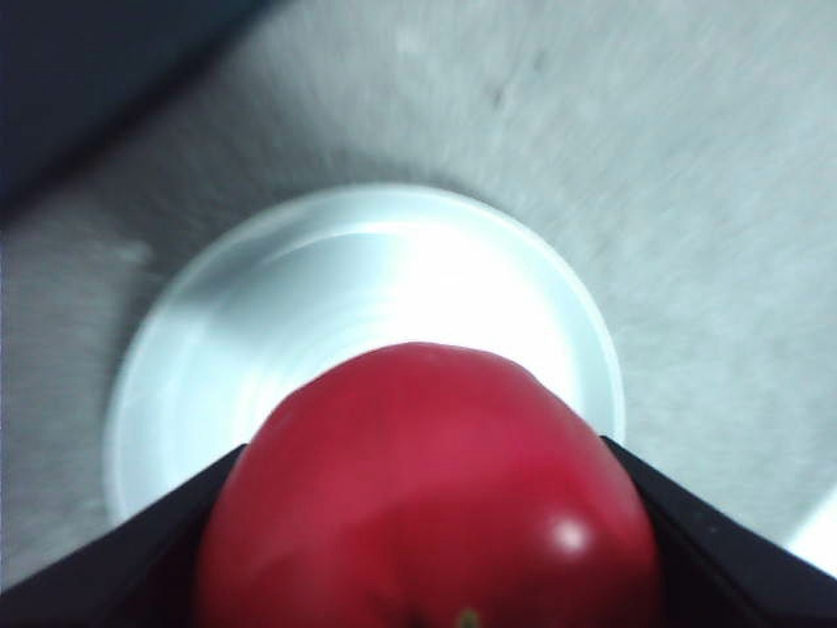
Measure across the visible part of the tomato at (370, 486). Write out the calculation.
Actual span: about 6.0 cm
Edges: (224, 486), (633, 486)
Span in pixels = 633 - 224 = 409 px
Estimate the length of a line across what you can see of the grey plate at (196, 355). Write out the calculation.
Actual span: about 17.6 cm
Edges: (117, 375), (590, 297)
Span in pixels = sqrt((590 - 117)^2 + (375 - 297)^2) = 479 px
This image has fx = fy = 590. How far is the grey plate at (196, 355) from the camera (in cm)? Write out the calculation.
Distance from the camera = focal length * actual span / span in pixels = 590 * 17.6 / 479 = 21.7 cm
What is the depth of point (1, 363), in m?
0.20
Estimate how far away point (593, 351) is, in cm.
24.5
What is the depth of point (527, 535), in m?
0.07
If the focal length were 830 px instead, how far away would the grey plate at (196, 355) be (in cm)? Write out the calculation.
Distance from the camera = focal length * actual span / span in pixels = 830 * 17.6 / 479 = 30.5 cm
